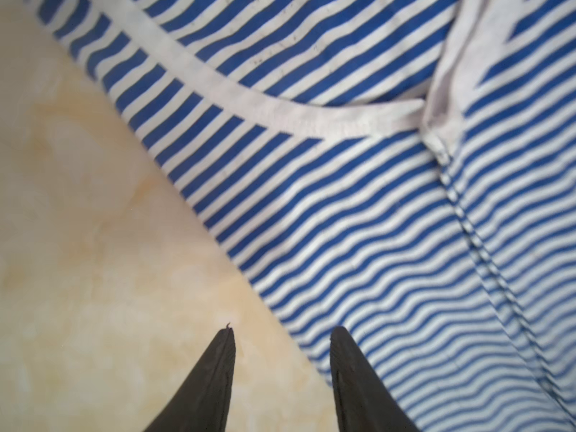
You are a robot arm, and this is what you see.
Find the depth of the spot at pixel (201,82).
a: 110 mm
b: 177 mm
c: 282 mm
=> a
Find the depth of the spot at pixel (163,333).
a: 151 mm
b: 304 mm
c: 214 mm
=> a
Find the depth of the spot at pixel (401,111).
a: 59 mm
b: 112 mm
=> b
